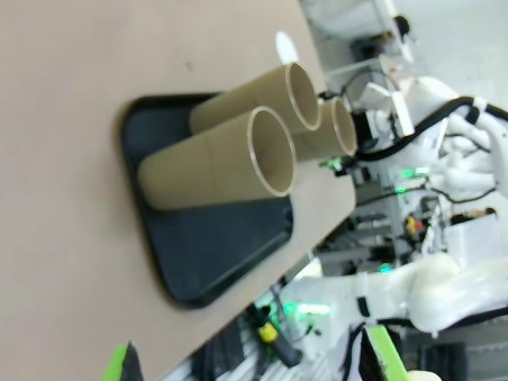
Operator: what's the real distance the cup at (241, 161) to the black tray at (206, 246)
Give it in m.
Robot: 0.196 m
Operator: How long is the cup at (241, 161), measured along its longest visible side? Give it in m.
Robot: 0.165 m
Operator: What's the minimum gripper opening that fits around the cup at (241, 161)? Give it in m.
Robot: 0.072 m
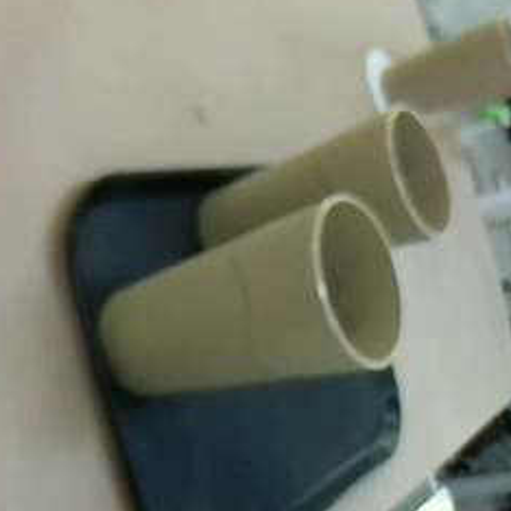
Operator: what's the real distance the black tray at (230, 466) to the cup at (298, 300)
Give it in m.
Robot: 0.196 m
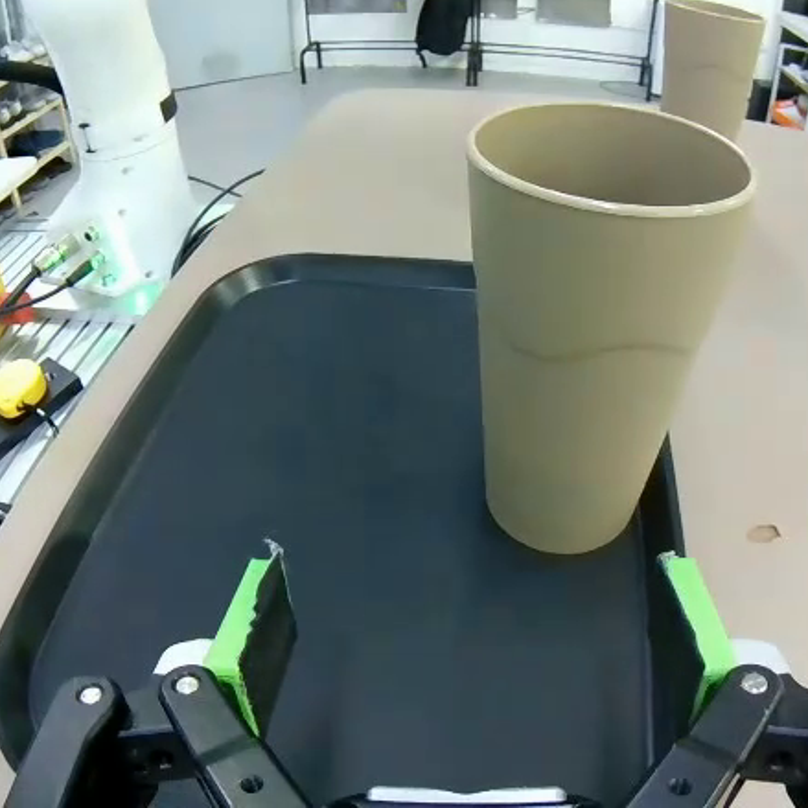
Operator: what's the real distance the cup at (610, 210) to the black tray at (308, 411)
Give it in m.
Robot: 0.212 m
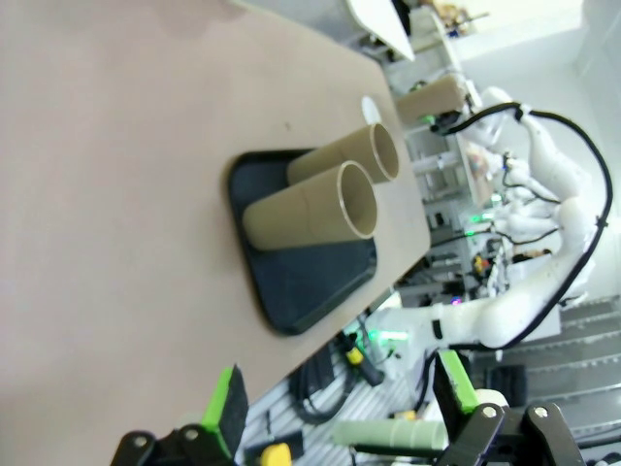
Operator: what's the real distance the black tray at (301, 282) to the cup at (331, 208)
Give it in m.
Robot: 0.196 m
